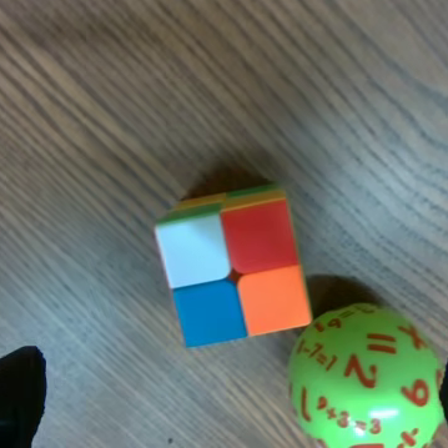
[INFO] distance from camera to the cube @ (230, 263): 148 mm
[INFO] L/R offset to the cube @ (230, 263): Left 6 mm
